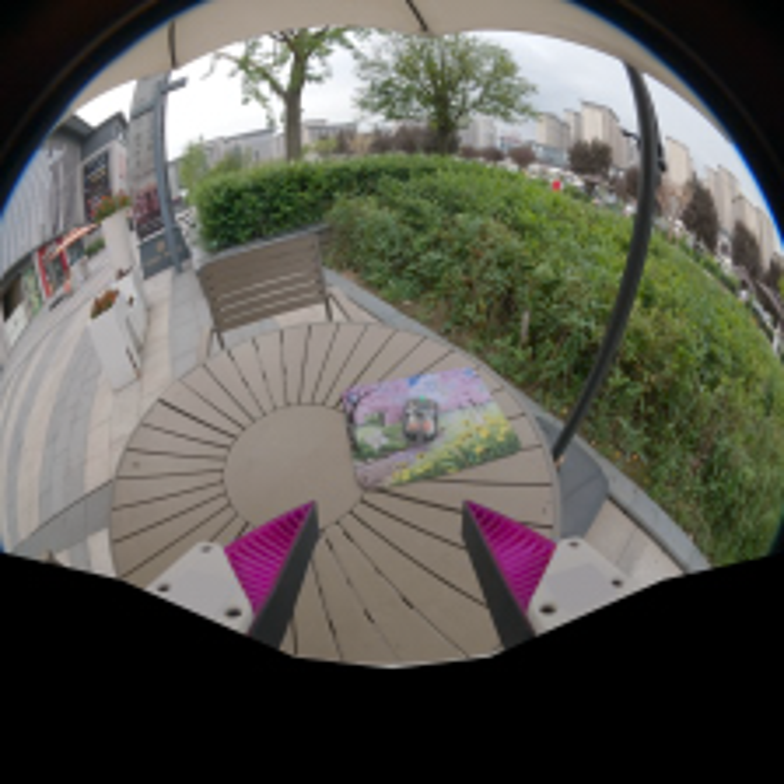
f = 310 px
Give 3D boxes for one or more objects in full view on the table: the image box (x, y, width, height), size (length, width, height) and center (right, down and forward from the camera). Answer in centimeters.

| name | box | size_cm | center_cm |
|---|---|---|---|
| colorful floral placemat | [343, 368, 179, 122] | [27.2, 21.3, 1.9] | [6.0, 4.3, 51.8] |

